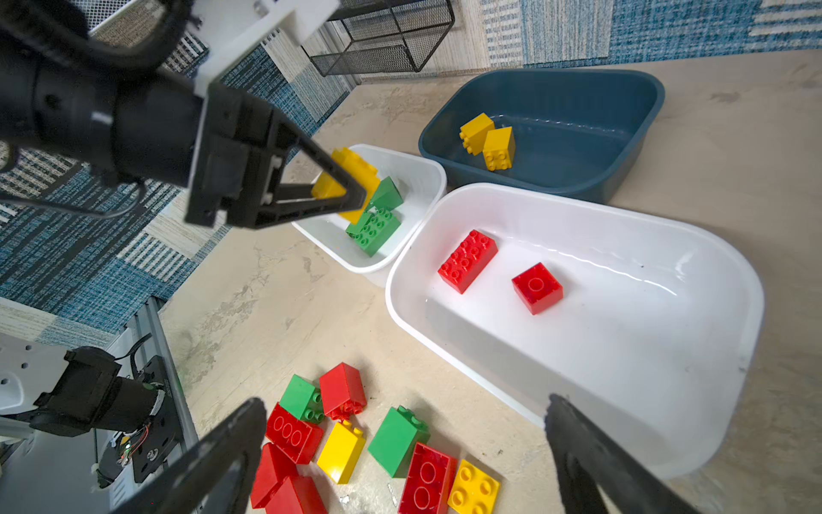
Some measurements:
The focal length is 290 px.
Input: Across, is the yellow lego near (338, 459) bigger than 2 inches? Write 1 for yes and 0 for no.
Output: 0
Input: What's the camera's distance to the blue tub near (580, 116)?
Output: 35.5 centimetres
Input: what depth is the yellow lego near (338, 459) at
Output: 27.5 centimetres
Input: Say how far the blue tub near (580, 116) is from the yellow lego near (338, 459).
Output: 44.8 centimetres
